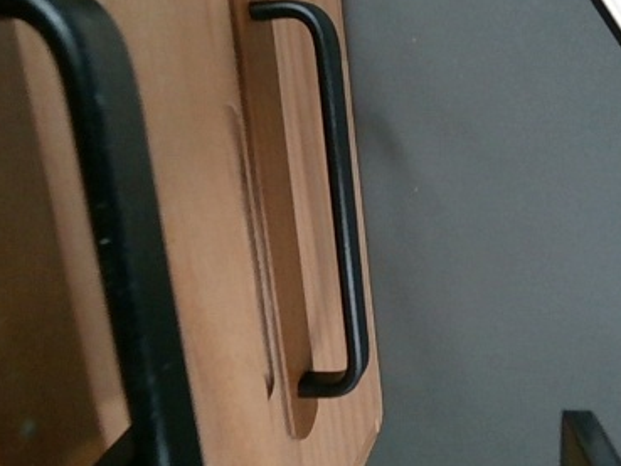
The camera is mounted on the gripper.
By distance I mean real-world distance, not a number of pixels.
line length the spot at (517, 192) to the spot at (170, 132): 24 cm
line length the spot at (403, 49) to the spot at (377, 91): 3 cm
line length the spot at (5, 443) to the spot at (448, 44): 30 cm
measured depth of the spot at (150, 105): 18 cm
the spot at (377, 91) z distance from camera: 38 cm
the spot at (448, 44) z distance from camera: 36 cm
